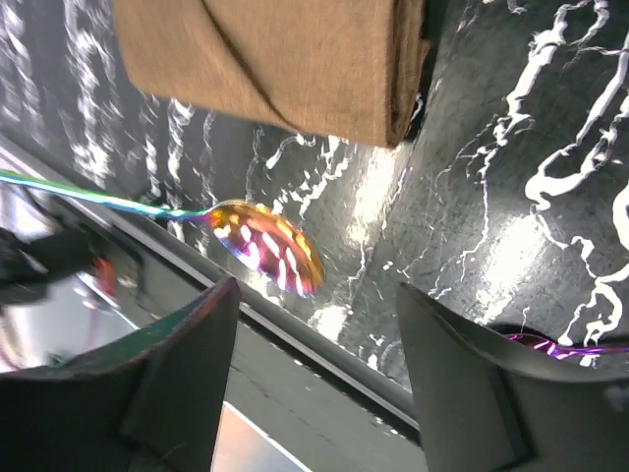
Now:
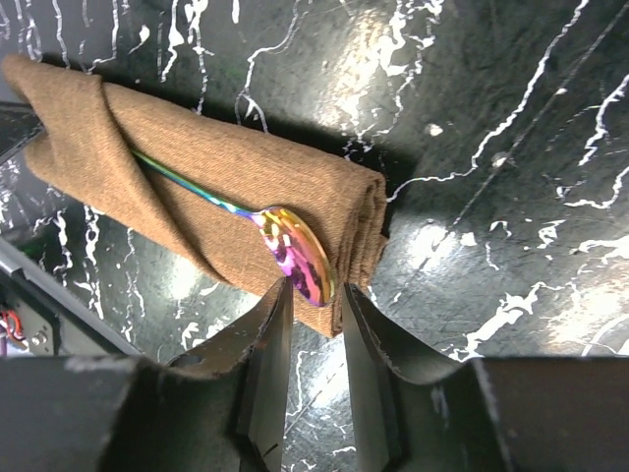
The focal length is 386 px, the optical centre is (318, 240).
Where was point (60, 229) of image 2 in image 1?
[150, 156]
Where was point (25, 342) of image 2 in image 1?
[114, 299]
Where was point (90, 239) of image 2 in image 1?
[172, 151]
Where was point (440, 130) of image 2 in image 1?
out of view
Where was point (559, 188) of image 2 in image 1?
out of view
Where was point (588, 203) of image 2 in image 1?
out of view
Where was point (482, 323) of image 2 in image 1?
[516, 75]
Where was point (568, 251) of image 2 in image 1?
out of view
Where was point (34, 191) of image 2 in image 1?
[131, 126]
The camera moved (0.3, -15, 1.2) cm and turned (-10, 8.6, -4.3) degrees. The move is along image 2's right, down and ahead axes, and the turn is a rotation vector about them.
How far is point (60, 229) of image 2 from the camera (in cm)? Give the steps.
Match in image 1: (150, 156)
Lens distortion: small
Without the rotation = (150, 156) rotated by (10, -8.6, 4.3) degrees = (73, 54)
Parallax in y = 54 − 229 = -175 px
Pixels from centre = 54 − 240 = -186 px
Depth = (focal length × move down − pixels from centre × move ahead) / parallax = (386 × (-15) − (-186) × 1.2) / (-175) = (-5790 − (-223.2)) / (-175) = -5566.8 / (-175) = 31.8 cm
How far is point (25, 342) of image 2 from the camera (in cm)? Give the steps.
Match in image 1: (114, 299)
Lens distortion: small
Without the rotation = (114, 299) rotated by (10, -8.6, 4.3) degrees = (33, 214)
Parallax in y = 214 − 342 = -128 px
Pixels from centre = 214 − 240 = -26 px
Depth = (focal length × move down − pixels from centre × move ahead) / parallax = (386 × (-15) − (-26) × 1.2) / (-128) = (-5790 − (-31.2)) / (-128) = -5758.8 / (-128) = 45.0 cm
